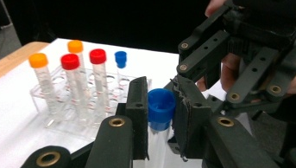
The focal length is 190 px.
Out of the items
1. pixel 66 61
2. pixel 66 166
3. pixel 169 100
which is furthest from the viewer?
pixel 66 61

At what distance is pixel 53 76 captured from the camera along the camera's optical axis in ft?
0.915

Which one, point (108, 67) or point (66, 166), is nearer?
point (66, 166)

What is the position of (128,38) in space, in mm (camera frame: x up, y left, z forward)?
(248, 104, 1030)

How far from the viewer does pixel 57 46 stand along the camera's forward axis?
51.0 centimetres

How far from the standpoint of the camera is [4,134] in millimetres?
275

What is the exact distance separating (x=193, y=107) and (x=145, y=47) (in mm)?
960

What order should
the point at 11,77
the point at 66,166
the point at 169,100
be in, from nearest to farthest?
the point at 66,166 → the point at 169,100 → the point at 11,77

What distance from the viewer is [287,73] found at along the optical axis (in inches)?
4.37

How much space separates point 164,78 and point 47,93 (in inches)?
9.18

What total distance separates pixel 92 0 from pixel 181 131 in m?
1.071

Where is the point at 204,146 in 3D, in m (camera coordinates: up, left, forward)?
(-0.025, -0.023, 0.076)

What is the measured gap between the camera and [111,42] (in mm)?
1110

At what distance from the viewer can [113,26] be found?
1035mm

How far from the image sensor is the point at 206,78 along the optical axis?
16.8 cm

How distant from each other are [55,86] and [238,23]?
0.237 m

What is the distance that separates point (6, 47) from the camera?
70.19 inches

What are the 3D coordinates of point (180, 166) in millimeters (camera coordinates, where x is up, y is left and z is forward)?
(-110, -42, 248)

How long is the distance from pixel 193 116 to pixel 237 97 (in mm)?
49

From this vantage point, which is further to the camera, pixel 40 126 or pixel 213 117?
pixel 40 126

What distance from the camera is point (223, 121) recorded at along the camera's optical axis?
0.073 meters

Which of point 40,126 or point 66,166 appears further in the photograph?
point 40,126

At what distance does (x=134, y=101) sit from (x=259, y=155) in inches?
1.89
